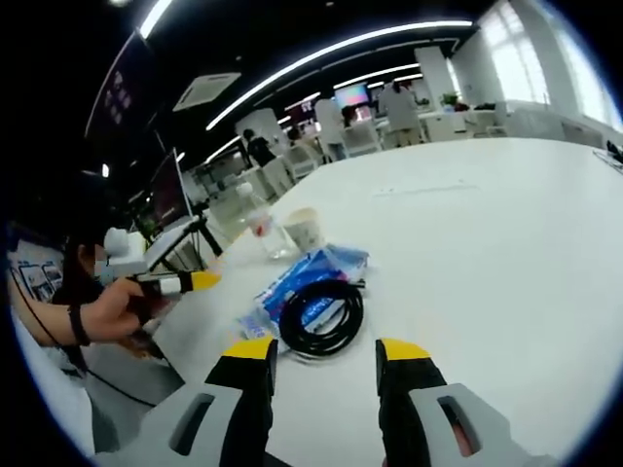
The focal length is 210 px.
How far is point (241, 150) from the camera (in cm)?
464.6
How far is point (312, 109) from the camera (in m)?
3.098
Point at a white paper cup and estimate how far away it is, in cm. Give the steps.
Location: (302, 226)
Edge pixels: (289, 235), (319, 224)
Span in the image = sqrt((319 - 289)^2 + (235 - 224)^2) = 32 px
Actual span ≈ 6.0 cm
Depth = focal length * actual span / span in the image = 210 * 6.0 / 32 = 39.4 cm
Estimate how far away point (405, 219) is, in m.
0.397
